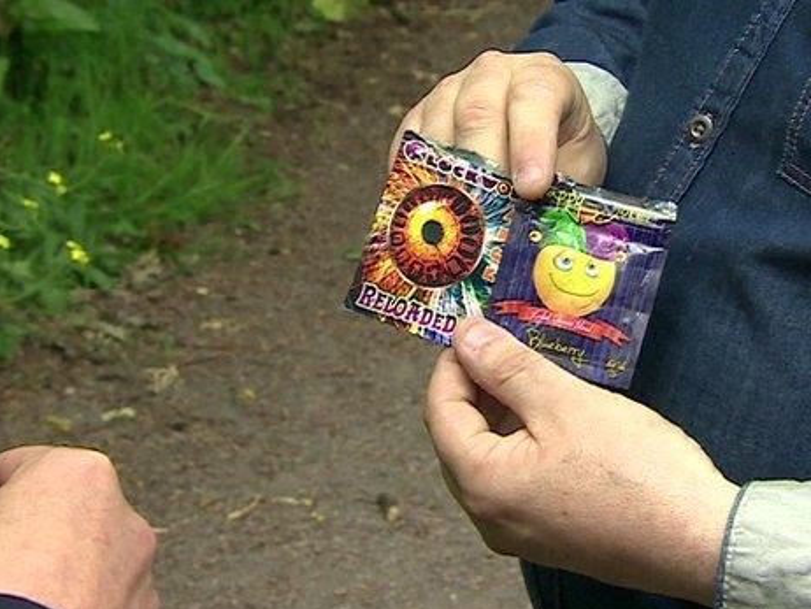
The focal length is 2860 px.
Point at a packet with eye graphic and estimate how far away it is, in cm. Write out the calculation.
Location: (432, 241)
Endpoints: (404, 329), (462, 151)
Size in pixels = sqrt((462 - 404)^2 + (329 - 151)^2) = 187 px
Physical size: about 7.6 cm
Depth = focal length * physical size / size in pixels = 2860 * 7.6 / 187 = 116.2 cm
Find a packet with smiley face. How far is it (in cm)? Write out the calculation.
Location: (583, 278)
Endpoints: (569, 369), (597, 190)
Size in pixels = sqrt((597 - 569)^2 + (369 - 190)^2) = 181 px
Physical size: about 7.3 cm
Depth = focal length * physical size / size in pixels = 2860 * 7.3 / 181 = 115.3 cm
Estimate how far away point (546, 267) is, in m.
1.15
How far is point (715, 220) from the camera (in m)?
1.15
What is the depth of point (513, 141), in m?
1.17
